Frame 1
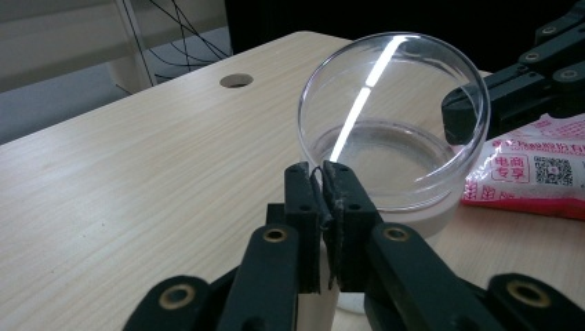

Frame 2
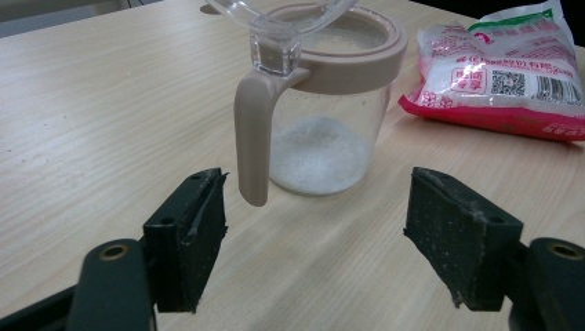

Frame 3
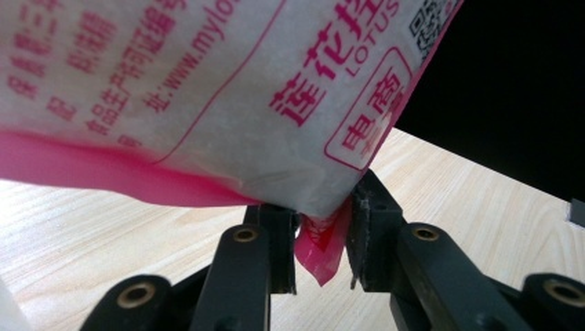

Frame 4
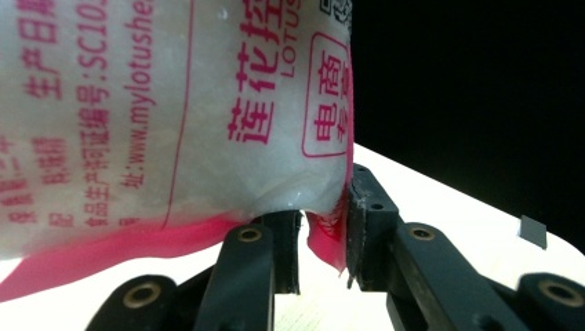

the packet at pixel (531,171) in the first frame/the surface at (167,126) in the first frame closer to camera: packet at pixel (531,171) in the first frame
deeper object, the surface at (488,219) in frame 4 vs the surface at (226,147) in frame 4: surface at (488,219) in frame 4
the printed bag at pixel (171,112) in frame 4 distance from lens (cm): 6.2
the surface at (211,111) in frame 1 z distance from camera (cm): 37.6
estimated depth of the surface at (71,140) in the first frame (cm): 33.2
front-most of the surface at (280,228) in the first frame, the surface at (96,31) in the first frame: surface at (280,228) in the first frame
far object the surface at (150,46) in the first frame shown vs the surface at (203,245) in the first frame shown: surface at (150,46) in the first frame shown
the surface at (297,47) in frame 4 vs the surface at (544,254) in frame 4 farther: surface at (544,254) in frame 4
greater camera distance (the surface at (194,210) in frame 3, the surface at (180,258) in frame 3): surface at (194,210) in frame 3
